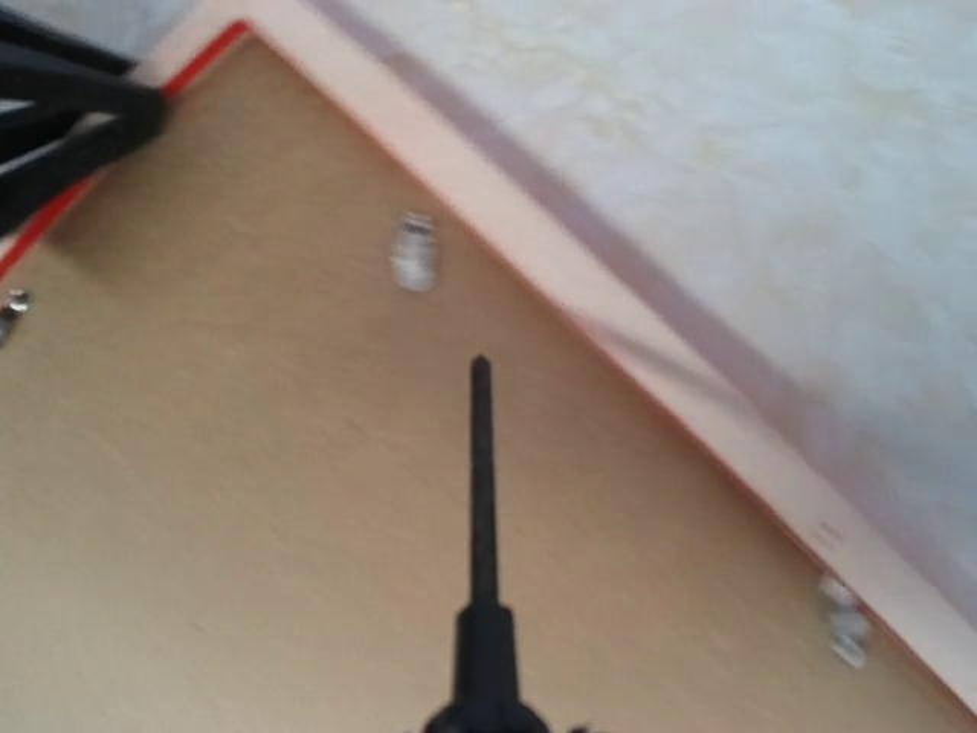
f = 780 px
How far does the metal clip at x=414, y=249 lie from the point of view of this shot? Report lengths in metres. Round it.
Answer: 0.21
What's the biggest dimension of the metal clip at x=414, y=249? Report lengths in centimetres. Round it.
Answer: 2
